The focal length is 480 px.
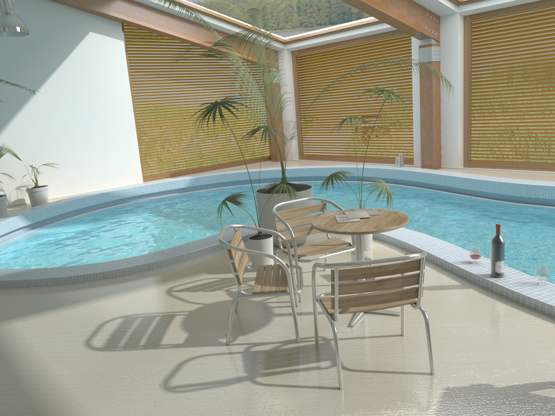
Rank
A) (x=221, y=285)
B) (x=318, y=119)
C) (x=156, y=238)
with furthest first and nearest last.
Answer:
(x=318, y=119) → (x=156, y=238) → (x=221, y=285)

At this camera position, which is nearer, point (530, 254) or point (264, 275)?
point (264, 275)

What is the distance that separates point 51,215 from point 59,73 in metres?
3.16

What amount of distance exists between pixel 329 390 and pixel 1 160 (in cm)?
915

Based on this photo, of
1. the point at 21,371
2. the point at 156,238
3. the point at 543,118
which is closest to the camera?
the point at 21,371

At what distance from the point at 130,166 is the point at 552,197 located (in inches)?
340

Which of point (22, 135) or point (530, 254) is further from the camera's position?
point (22, 135)

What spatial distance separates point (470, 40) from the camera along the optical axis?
374 inches

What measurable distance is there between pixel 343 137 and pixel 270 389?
417 inches

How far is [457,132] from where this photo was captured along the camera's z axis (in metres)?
9.81

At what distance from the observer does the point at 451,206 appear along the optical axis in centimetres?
785

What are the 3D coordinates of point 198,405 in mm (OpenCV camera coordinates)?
(-433, 1086, 2642)

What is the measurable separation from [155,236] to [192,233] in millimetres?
577

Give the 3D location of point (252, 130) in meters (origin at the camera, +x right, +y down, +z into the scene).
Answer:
(-0.23, -0.70, 4.36)

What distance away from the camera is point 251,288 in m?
4.29

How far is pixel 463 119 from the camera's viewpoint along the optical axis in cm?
988

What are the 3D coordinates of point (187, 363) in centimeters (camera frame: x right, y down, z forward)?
(-58, 100, 309)

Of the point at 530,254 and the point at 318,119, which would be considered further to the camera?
the point at 318,119

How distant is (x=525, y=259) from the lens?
5198mm

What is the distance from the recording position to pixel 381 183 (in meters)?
4.81

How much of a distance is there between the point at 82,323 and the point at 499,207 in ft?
20.8

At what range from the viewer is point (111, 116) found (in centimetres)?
1086

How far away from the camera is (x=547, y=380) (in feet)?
8.58
